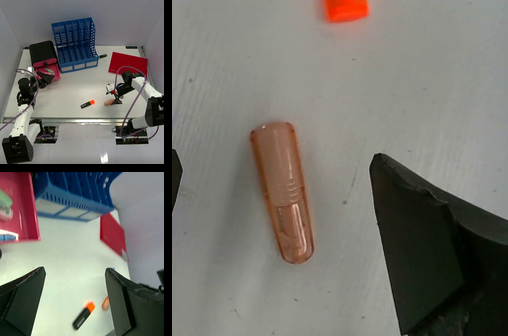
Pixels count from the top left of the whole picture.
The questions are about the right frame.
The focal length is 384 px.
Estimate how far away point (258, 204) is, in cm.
23.3
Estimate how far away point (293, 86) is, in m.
0.235
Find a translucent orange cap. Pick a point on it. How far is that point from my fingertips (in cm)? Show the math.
Where the fingertips would meet: at (273, 161), depth ~ 14.9 cm
Translucent orange cap: at (284, 193), depth ~ 22.0 cm
Forward = object depth - fingertip depth = 22.0 - 14.9 = 7.1 cm
Right of the fingertips ~ 0.4 cm
Down from the fingertips ~ 2.6 cm
Straight-line distance = sqrt(forward**2 + right**2 + down**2) = sqrt(7.1**2 + 0.4**2 + 2.6**2) = 7.6 cm
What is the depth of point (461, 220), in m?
0.083
